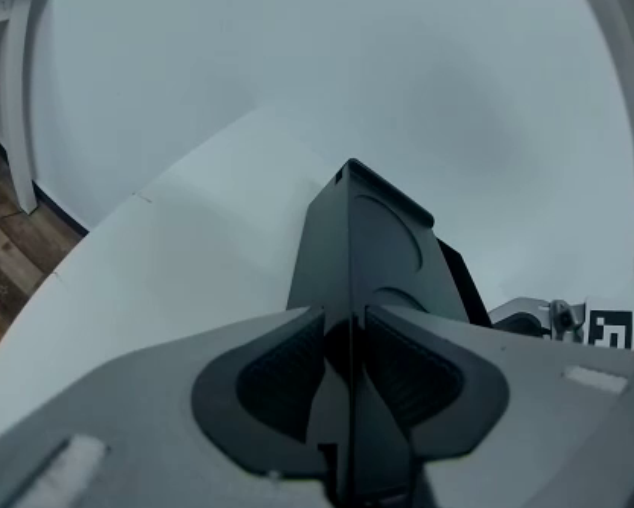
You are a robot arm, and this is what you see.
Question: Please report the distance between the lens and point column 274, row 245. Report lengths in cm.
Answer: 20.0 centimeters

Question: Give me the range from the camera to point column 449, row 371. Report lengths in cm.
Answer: 6.3 centimeters

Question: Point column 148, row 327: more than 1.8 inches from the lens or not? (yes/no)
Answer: yes

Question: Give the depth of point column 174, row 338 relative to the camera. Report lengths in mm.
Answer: 121 millimeters

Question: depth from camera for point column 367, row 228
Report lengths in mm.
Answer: 168 millimeters

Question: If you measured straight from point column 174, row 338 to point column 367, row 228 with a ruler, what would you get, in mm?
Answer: 143 millimeters

